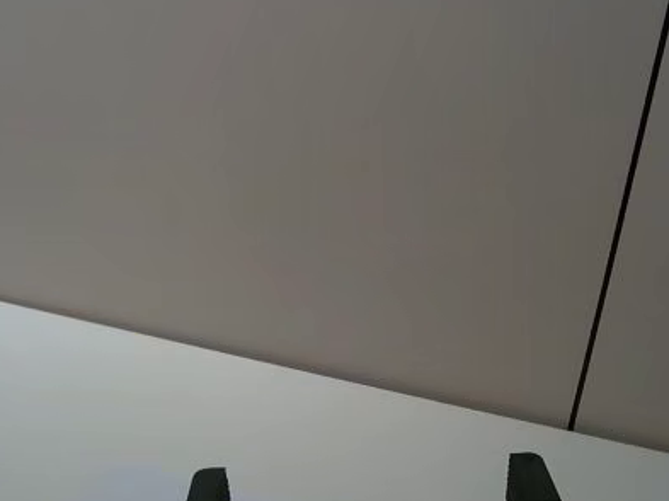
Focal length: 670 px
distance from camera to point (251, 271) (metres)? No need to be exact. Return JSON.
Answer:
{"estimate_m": 0.57}
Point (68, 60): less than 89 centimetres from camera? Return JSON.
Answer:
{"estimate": true}
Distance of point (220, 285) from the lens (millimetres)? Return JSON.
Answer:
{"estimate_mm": 588}
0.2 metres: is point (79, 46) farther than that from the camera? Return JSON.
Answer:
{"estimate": true}
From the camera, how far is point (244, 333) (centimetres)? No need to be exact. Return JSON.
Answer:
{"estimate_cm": 59}
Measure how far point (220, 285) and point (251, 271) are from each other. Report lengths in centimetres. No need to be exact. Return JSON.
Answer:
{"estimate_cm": 3}
